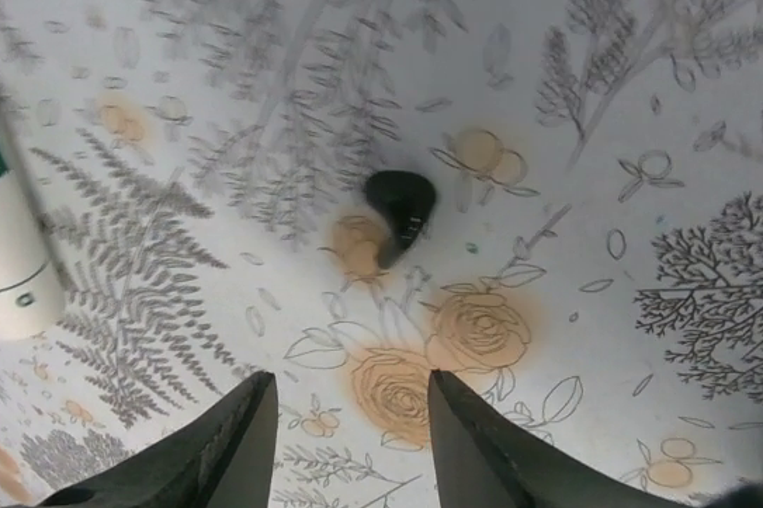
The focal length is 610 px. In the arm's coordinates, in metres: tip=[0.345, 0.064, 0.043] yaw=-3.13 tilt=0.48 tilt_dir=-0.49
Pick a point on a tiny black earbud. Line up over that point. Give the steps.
Tiny black earbud: at (401, 194)
Where the gripper would land: (403, 307)
Gap right in the image ≈ 0.000 m
Gap up in the image ≈ 0.037 m
Image right, in the arm's axes = (cos(yaw), sin(yaw)) = (cos(-3.13), sin(-3.13)) = (-1.000, -0.012)
Image up, in the arm's axes = (-sin(yaw), cos(yaw)) = (0.012, -1.000)
Move = gap right × image right + gap up × image up = 0.000 × (-1.000, -0.012) + 0.037 × (0.012, -1.000) = (0.000, -0.037) m
Goal = tip + move = (0.345, 0.064) + (0.000, -0.037) = (0.345, 0.027) m
Distance to move = √(0.000² + (-0.037)²) = 0.037 m
Lined up to begin with (within 0.02 m)? 0.037 ≥ 0.02, so no
